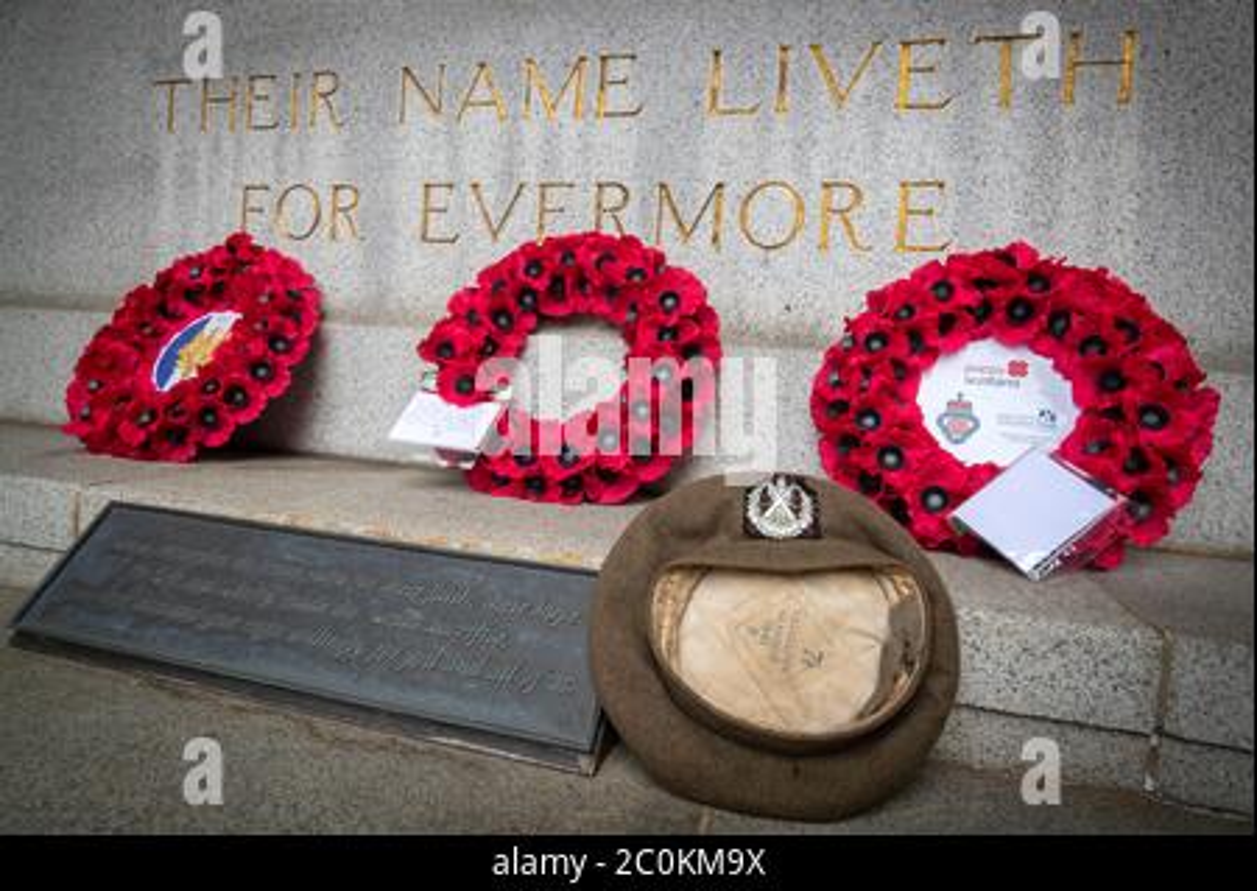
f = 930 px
Question: What's the camera's distance to the poppy wreath at [1043, 319] in centimeters? Roughly is fine.
Answer: 96 cm

Question: What's the camera's distance to the bronze memorial plaque in centimeters? Roughly is fine.
Answer: 82 cm

Question: What's the camera's distance to the spot at pixel [604, 624] in centimeters? Roughly is fine.
Answer: 74 cm

Question: What's the camera's distance to the spot at pixel [216, 590] in centimeters? Roughly is fine.
Answer: 88 cm

Question: What's the camera's distance to the spot at pixel [90, 565] in centimeters? Roughly is fine.
Answer: 93 cm

Question: What's the camera's distance to the spot at pixel [766, 509] in centimeters? Roughly is fine.
Answer: 76 cm

Question: From the poppy wreath at [1043, 319], how far is the bronze memorial plaque at [339, 629] in centimeters? Roughly is fine.
Answer: 76 cm

Question: What's the length of the vector from the spot at pixel [216, 590] to the spot at pixel [604, 624] in centimeters? Roughly is fine.
Answer: 40 cm

